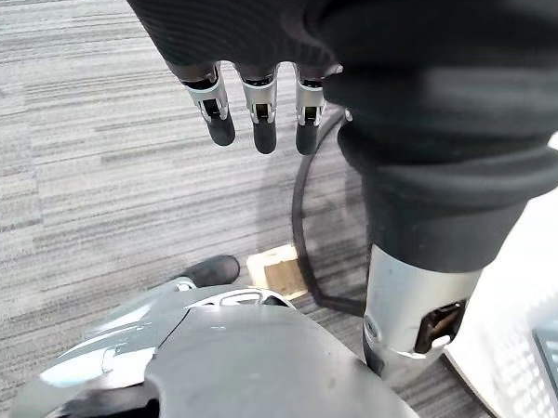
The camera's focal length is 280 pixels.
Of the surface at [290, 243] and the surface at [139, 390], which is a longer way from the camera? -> The surface at [290, 243].
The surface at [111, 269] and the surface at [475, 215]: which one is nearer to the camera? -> The surface at [475, 215].
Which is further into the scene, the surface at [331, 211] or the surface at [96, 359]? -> The surface at [331, 211].
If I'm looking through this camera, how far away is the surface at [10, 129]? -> ~59.2 cm.
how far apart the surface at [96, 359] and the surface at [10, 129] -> ~66.5 cm.
